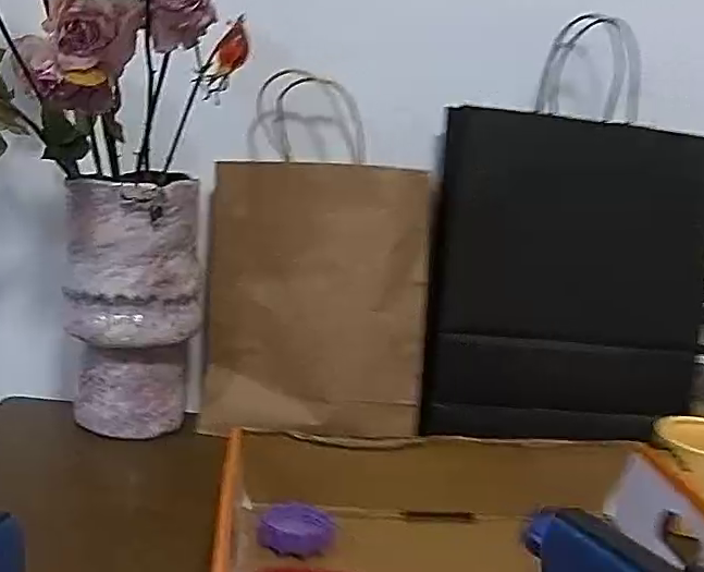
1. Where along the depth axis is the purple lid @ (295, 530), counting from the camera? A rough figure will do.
Its depth is about 55 centimetres.
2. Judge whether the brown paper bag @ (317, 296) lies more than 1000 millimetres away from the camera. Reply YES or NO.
NO
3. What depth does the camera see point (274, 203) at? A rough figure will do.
Somewhere near 75 centimetres.
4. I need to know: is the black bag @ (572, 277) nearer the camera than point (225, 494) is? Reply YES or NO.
NO
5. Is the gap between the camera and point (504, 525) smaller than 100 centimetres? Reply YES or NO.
YES
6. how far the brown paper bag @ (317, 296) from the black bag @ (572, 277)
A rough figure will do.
My estimate is 23 centimetres.
